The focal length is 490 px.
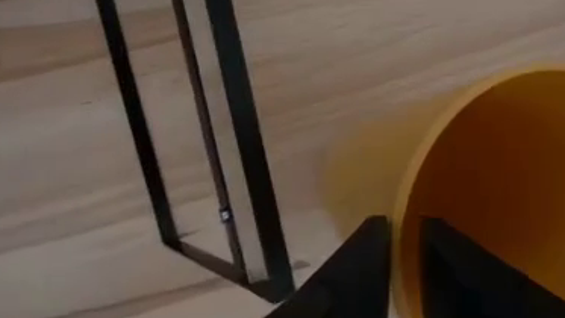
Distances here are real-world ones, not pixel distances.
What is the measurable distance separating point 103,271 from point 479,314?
0.343m

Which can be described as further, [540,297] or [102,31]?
[102,31]

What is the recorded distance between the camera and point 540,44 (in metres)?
0.364

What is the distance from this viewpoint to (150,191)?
36.3cm

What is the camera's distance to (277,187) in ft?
1.205

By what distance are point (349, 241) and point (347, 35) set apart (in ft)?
0.950

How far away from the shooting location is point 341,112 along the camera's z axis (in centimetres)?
36.3

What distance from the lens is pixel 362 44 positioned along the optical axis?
358 millimetres

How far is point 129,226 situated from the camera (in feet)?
1.196

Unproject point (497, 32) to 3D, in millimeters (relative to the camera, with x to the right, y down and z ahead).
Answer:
(168, -99, 361)

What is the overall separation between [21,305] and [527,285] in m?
0.376

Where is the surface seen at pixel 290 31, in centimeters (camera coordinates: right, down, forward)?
(0.7, -9.2, 35.4)

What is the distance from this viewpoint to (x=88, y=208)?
14.25 inches

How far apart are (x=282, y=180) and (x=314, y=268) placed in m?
0.072

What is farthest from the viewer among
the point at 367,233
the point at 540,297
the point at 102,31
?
the point at 102,31

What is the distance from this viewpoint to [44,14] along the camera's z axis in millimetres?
347

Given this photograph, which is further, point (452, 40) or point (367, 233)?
point (452, 40)

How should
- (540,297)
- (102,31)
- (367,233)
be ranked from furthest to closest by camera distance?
(102,31), (367,233), (540,297)

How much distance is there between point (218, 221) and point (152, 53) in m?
0.126

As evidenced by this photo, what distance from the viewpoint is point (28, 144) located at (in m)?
0.355

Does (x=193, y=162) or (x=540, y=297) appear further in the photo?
(x=193, y=162)

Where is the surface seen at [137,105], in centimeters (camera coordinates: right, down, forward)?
(-9.7, -3.7, 35.6)

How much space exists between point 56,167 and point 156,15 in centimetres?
12.2
